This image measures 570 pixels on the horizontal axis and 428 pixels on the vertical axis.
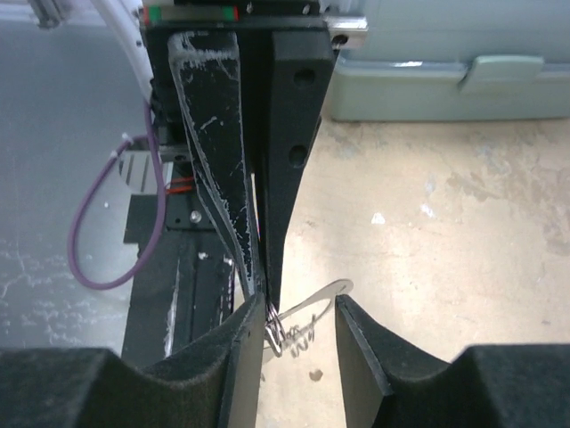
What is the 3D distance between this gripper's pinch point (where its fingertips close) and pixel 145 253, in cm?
28.1

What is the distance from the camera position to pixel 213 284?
446 mm

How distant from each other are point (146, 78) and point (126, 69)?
23.2cm

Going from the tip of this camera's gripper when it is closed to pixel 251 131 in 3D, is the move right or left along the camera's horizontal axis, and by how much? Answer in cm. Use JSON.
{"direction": "left", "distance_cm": 1.9}

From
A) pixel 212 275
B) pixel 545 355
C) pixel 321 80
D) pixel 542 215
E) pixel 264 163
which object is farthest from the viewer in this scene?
pixel 542 215

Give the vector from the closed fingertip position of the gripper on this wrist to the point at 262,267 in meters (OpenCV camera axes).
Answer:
(-0.016, -0.004, 0.027)

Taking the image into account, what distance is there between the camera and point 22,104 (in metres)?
0.55

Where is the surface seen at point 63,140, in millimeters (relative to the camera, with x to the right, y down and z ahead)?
(-291, -97, 524)

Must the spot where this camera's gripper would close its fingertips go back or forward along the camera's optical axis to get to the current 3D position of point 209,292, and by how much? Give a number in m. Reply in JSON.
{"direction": "forward", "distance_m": 0.294}

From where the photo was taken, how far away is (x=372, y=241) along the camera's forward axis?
481 millimetres

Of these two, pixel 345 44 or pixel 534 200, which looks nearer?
pixel 345 44

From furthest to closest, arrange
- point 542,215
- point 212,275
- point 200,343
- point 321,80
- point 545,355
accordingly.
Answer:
point 542,215
point 212,275
point 321,80
point 200,343
point 545,355

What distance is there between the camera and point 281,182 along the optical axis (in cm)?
15.9

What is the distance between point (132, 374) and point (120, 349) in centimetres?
41.9

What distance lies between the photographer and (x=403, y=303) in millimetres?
446

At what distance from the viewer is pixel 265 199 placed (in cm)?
16.3

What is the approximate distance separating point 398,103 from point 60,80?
1.578ft

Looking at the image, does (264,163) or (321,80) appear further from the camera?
(264,163)

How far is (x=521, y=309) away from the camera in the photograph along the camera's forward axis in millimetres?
448

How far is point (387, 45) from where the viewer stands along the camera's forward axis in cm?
44.5

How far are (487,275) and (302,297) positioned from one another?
0.768 feet

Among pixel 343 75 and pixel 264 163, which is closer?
pixel 264 163

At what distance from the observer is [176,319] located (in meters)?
0.42

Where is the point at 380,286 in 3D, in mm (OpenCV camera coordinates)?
(114, 86, 454)

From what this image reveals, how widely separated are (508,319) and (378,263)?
0.17 meters

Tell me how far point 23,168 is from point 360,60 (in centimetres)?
44.1

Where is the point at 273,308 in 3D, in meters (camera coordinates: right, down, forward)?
(-0.005, 0.045, 0.186)
